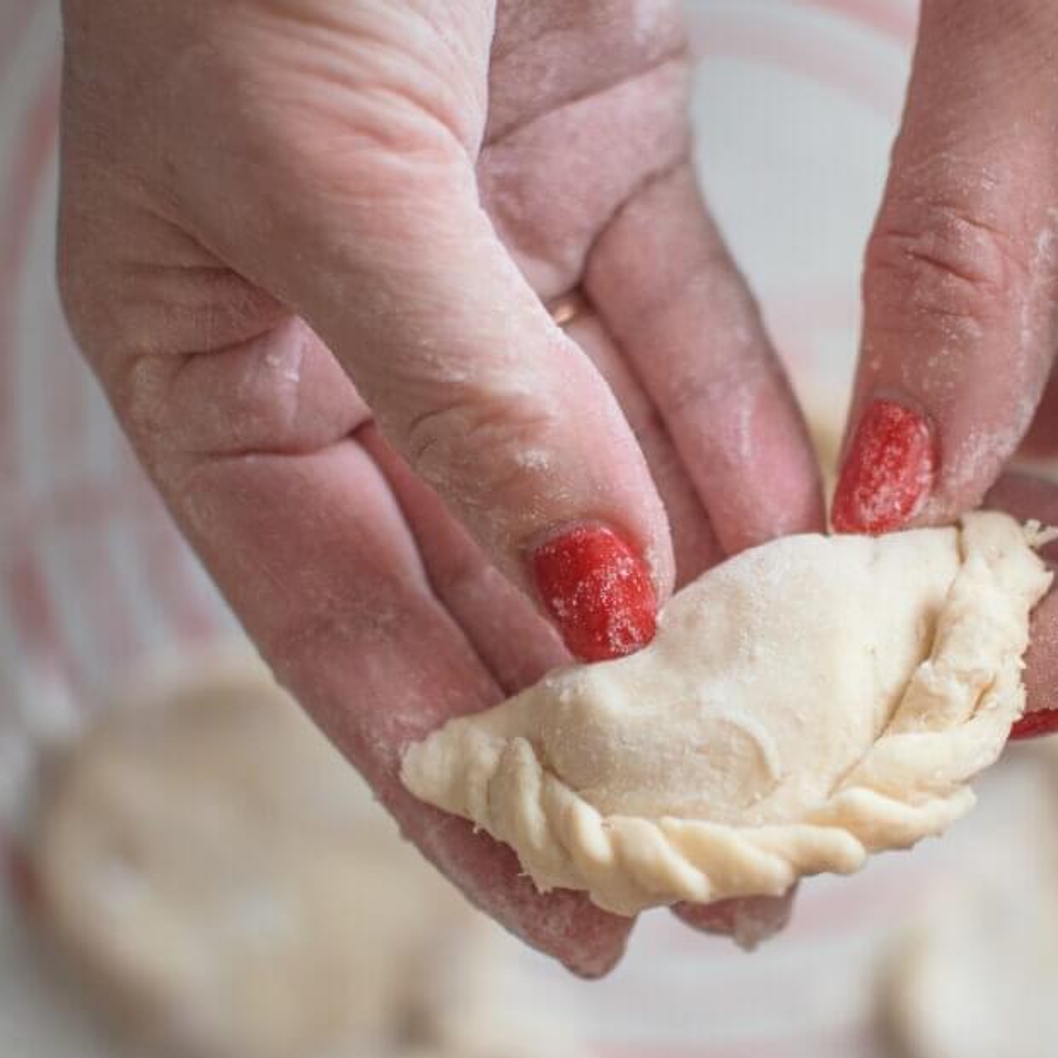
Which object has the greater depth, the circle of rolled dough @ (236, 881) or the point at (485, 485)?
the circle of rolled dough @ (236, 881)
What distance separates the point at (258, 794) from the camera? Round it.
roughly 45 cm
Which has the larger depth value, the point at (669, 186) or the point at (536, 777)?
the point at (669, 186)
Measure the point at (258, 794) to the point at (536, 777), straight line. Round it.
roughly 16 cm
